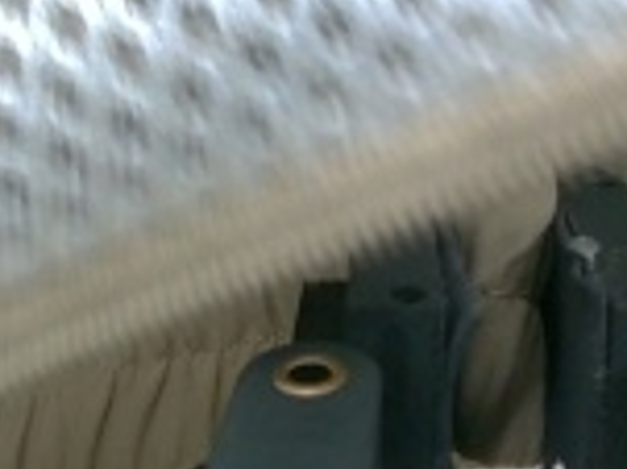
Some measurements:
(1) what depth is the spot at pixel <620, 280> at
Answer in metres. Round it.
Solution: roughly 0.07 metres
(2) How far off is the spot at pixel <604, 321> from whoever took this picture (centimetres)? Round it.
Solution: roughly 7 centimetres
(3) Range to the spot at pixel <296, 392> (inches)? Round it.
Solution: roughly 3 inches
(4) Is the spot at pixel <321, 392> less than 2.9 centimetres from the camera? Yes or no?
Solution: no
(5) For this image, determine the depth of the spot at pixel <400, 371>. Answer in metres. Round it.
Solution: roughly 0.08 metres
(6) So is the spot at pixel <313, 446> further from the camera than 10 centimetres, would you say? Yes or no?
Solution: no
